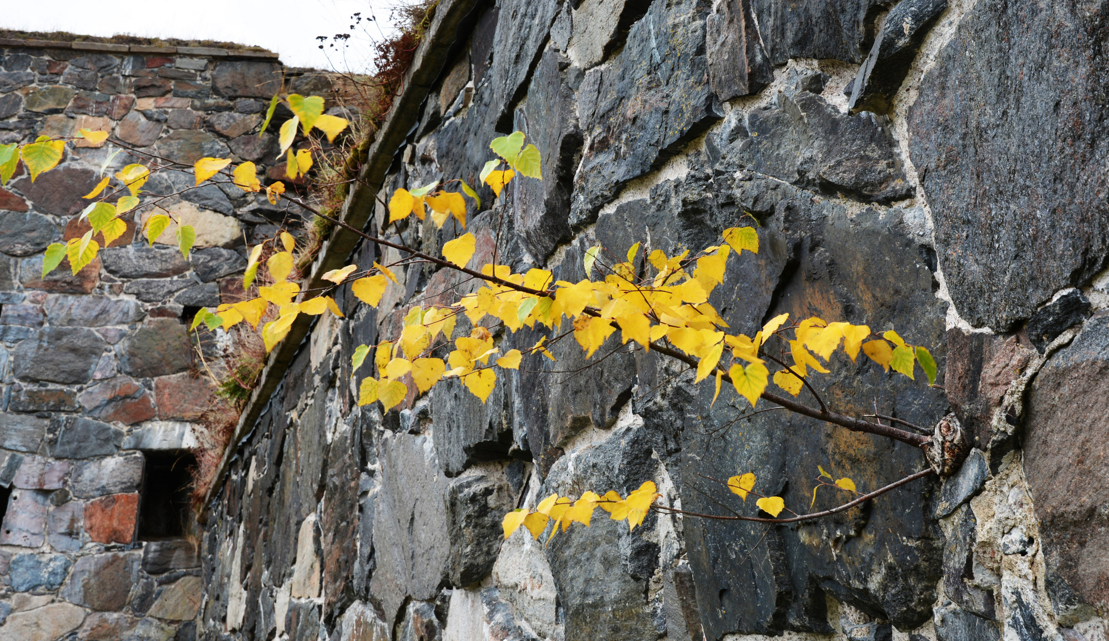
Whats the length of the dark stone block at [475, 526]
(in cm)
31.7 centimeters
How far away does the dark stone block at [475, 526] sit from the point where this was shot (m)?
3.313 meters
